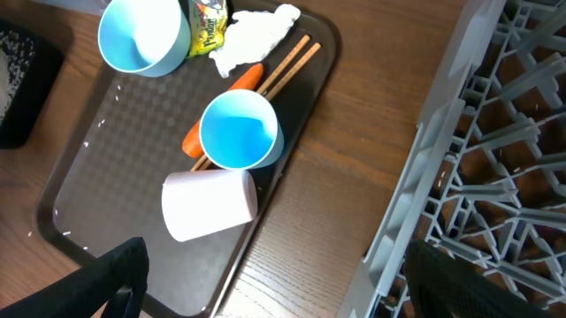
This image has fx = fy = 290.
1. If the image is revealed gradually from the bottom up, which of the carrot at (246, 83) or the cup appears first?
the cup
2. After a vertical cut through the gripper's center, which piece, left or right, should I keep to hold on to the carrot?
left
